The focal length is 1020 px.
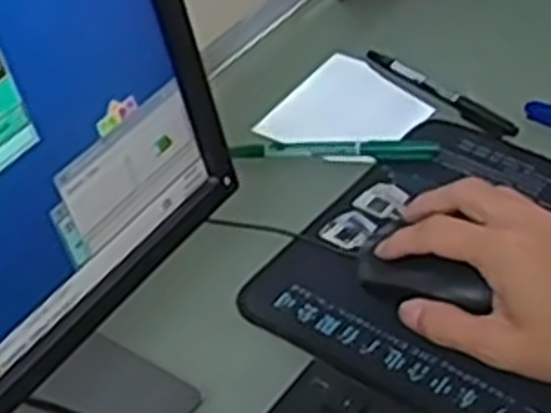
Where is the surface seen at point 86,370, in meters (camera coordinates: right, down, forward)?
(-0.101, 0.088, 0.553)

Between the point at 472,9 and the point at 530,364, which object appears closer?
the point at 530,364

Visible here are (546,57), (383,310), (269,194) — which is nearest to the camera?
(383,310)

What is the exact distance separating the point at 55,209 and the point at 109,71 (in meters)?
0.07

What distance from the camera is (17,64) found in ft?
1.37

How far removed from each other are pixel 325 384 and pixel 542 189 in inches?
8.38

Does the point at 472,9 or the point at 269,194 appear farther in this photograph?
the point at 472,9

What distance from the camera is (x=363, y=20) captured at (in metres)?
0.84

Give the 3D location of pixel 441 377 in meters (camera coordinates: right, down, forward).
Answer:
(0.087, 0.090, 0.527)

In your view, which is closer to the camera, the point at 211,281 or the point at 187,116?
the point at 187,116

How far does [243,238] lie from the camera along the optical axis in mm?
631

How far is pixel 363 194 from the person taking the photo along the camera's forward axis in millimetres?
645

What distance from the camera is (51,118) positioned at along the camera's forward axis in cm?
44.0

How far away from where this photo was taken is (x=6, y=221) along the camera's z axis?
1.421 ft

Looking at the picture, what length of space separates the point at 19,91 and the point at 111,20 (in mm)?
59

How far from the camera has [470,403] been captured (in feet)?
1.68

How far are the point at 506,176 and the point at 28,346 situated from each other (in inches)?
12.90

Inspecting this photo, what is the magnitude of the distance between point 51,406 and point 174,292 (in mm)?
99

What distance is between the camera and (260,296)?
588 mm

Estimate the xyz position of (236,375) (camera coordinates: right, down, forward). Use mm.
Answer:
(-21, 90, 542)

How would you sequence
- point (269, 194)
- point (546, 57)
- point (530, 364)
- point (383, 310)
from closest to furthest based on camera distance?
point (530, 364) → point (383, 310) → point (269, 194) → point (546, 57)

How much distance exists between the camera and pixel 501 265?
0.50 meters

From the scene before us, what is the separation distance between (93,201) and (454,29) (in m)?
0.62
